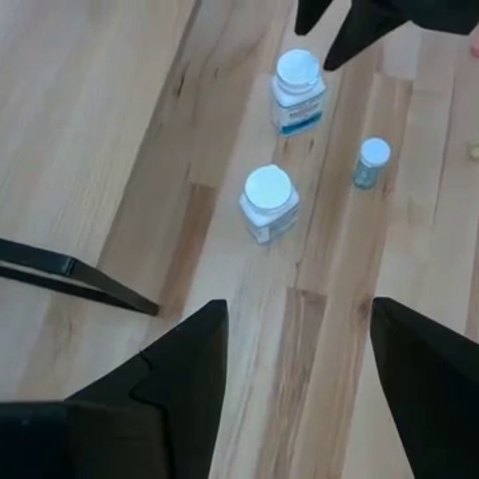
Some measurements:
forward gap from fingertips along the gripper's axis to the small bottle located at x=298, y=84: 324 mm.
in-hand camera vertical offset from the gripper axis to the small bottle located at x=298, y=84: Up: 59 mm.
